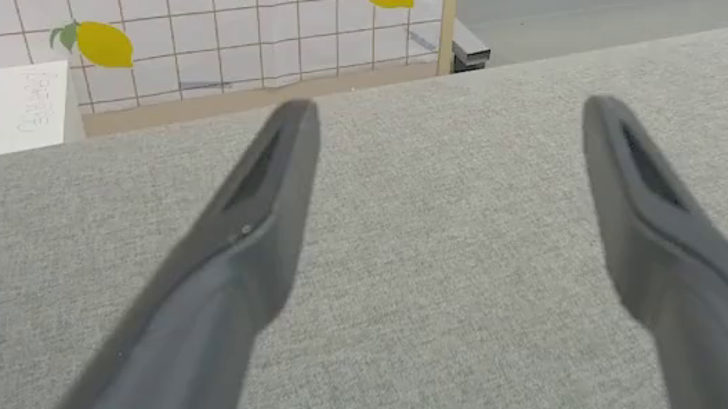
depth at the point at x=352, y=231 = 25.2 cm
the point at x=83, y=232–the point at x=140, y=90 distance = 59.2 cm
the point at x=83, y=232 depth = 25.6 cm
the point at x=384, y=155/the point at x=437, y=401 closer to camera = The point at x=437, y=401
3D dist the point at x=492, y=341 to the point at x=437, y=401 = 2.7 cm
measured distance the point at x=352, y=231 to the point at x=289, y=8 = 59.8 cm
sensor-to-point at x=140, y=90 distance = 80.5 cm
distance camera to the point at x=492, y=341 = 21.4 cm
